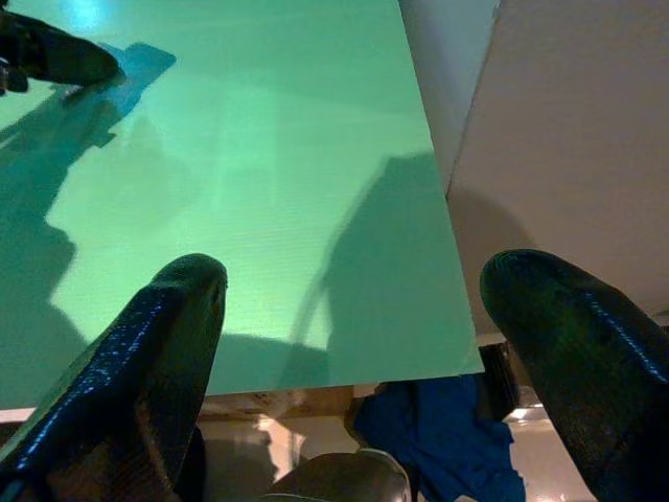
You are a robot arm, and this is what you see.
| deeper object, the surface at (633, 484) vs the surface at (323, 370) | the surface at (323, 370) |
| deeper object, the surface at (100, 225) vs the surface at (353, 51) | the surface at (353, 51) |
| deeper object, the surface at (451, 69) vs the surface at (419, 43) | the surface at (419, 43) |
